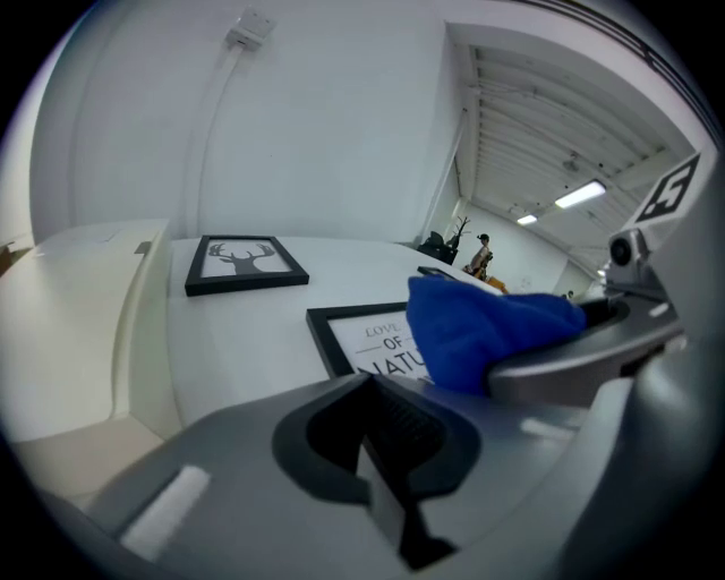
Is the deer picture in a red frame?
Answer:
no, the frame is black
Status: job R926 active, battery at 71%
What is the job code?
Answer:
R926
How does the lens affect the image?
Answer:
fisheye distortion with dark corners
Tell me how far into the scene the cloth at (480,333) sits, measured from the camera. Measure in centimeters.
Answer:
Roughly 7.1 centimetres
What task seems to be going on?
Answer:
wiping a picture frame
